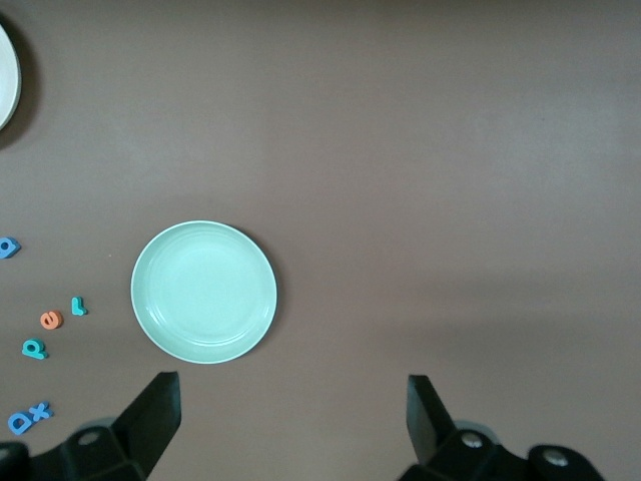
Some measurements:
### Can you tell how far pixel 390,228 is from the camera, in inches? Just the number.
21.2

### How far is the green plate seen at 203,292 from me, looking through this camera, in inches? Just the number.
21.5

### is the camera less than 40 inches away from pixel 454,392
(yes/no)
Yes.

### So how far is pixel 589,176 from the green plate seen at 203,292, in inches? Just the number.
22.0

### How far from pixel 390,228 is pixel 215,316, in inches? Just the number.
10.8

### please estimate depth for pixel 215,316
Measure in inches. Just the number.
21.6

### How far into the scene is pixel 589,176, counting from the camera, in inches? Just the number.
20.8

